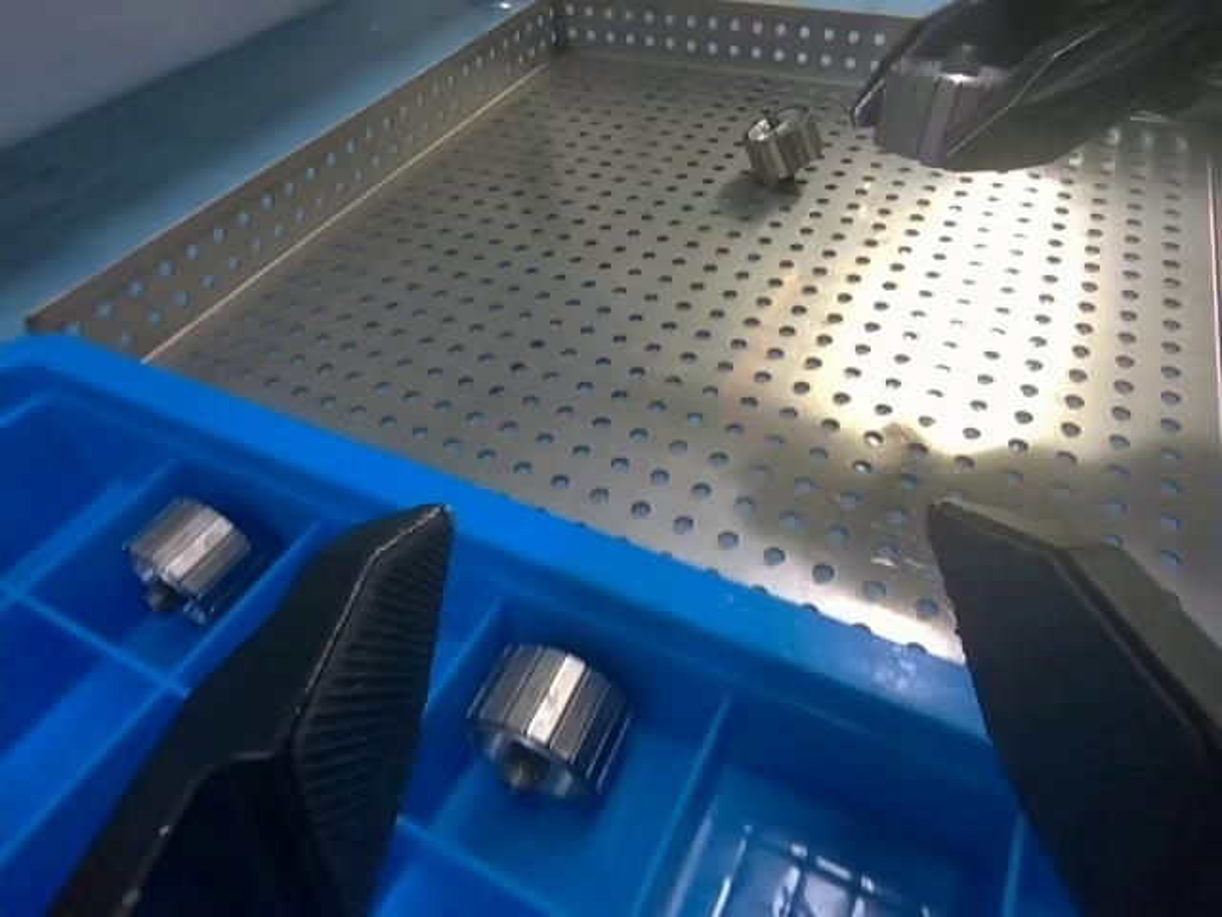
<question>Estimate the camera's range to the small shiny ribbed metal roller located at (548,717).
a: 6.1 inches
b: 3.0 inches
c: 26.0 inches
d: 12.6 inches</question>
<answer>a: 6.1 inches</answer>
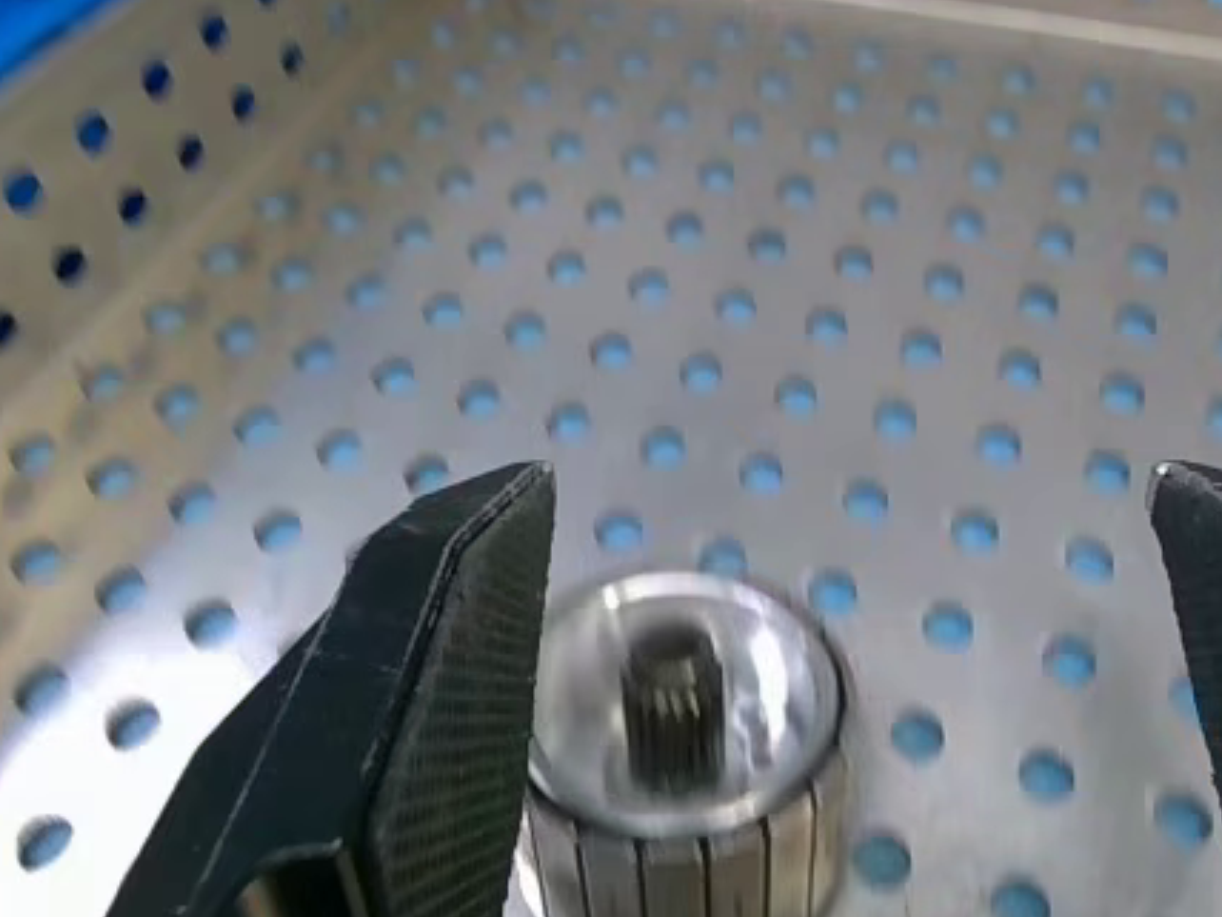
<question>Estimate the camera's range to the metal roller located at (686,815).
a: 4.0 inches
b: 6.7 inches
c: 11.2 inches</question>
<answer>a: 4.0 inches</answer>
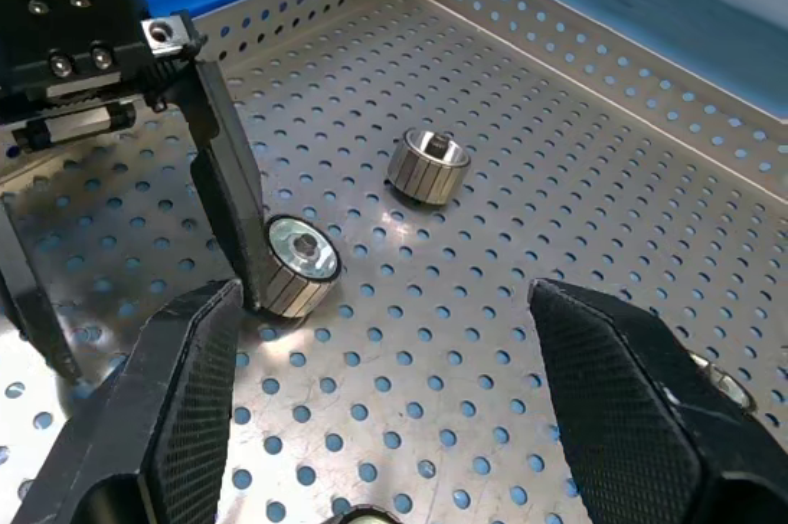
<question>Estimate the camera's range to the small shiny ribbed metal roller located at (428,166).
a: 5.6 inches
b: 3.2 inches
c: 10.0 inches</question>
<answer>c: 10.0 inches</answer>
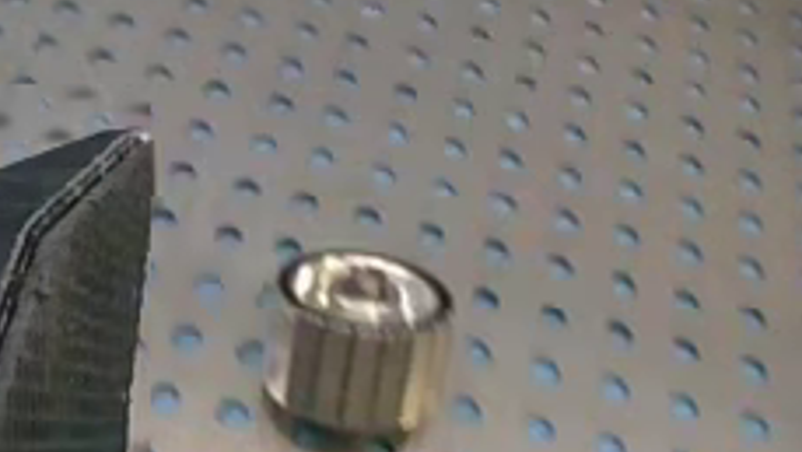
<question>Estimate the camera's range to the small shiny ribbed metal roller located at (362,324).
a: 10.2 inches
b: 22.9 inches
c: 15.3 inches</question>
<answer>a: 10.2 inches</answer>
